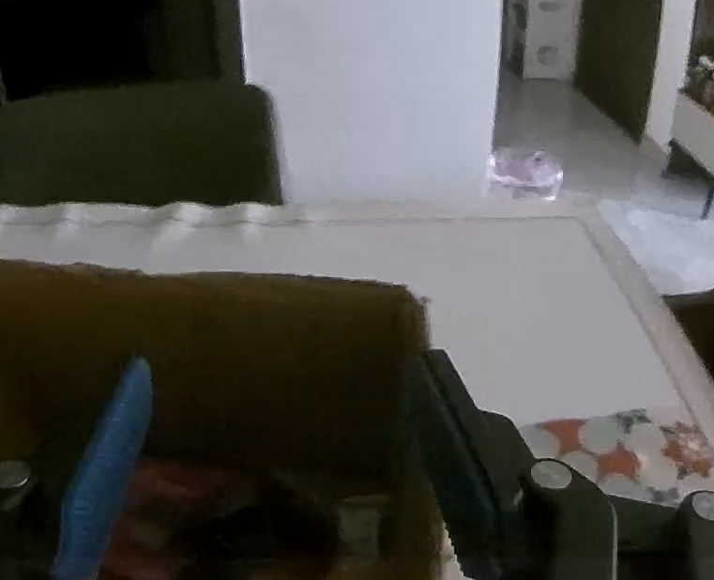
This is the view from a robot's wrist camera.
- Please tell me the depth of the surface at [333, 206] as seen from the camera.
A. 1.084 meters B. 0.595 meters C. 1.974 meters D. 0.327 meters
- B.
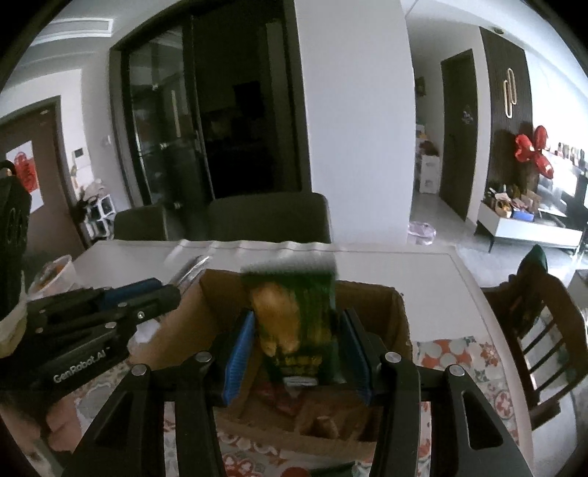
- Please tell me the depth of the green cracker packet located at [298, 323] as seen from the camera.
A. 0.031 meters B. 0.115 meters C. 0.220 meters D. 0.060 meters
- B.
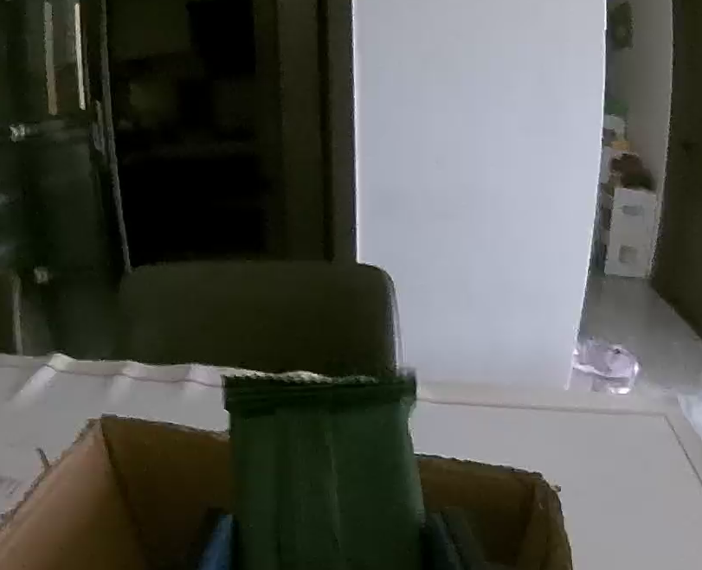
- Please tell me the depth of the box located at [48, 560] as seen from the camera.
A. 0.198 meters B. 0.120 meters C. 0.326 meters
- A.
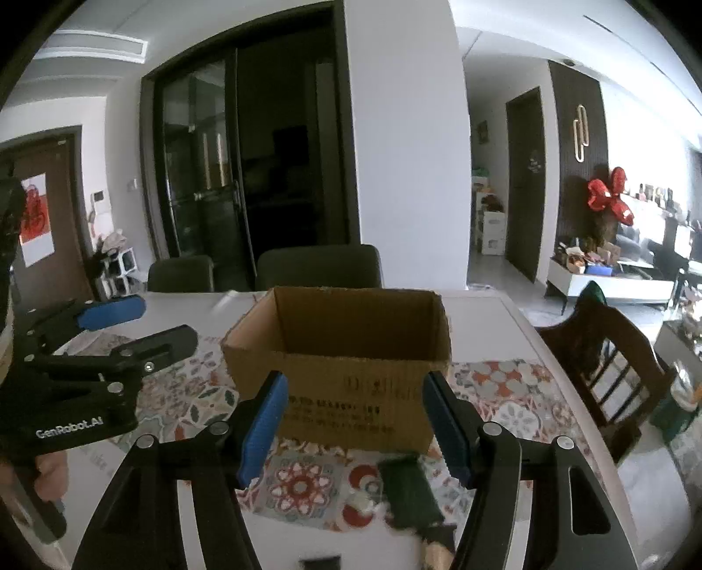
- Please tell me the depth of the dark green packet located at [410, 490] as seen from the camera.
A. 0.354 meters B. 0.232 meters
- B.
